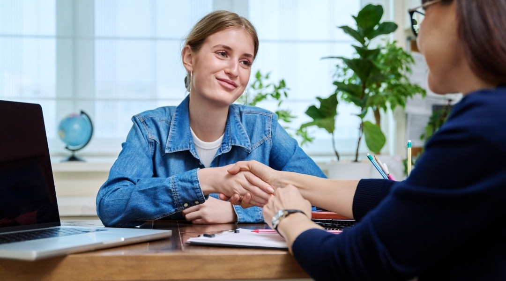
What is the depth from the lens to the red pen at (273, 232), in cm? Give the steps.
Opposite edges: (251, 231), (342, 231)
Actual span parallel to the image plane: about 19.1 cm
Apparent span = 342 - 251 = 91 px
Focal length: about 470 px
Depth = focal length * actual span / apparent span = 470 * 19.1 / 91 = 98.6 cm
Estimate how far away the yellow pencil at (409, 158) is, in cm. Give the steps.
Opposite edges: (409, 139), (409, 175)
Actual span parallel to the image plane: about 8.8 cm
Apparent span = 175 - 139 = 36 px
Depth = focal length * actual span / apparent span = 470 * 8.8 / 36 = 114.9 cm
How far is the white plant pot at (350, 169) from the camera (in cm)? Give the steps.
Opposite edges: (327, 170), (371, 170)
Actual span parallel to the image plane: about 20.3 cm
Apparent span = 371 - 327 = 44 px
Depth = focal length * actual span / apparent span = 470 * 20.3 / 44 = 216.8 cm
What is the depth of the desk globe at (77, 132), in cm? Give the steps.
Opposite edges: (80, 110), (80, 161)
Actual span parallel to the image plane: about 28.1 cm
Apparent span = 161 - 110 = 51 px
Depth = focal length * actual span / apparent span = 470 * 28.1 / 51 = 259.0 cm
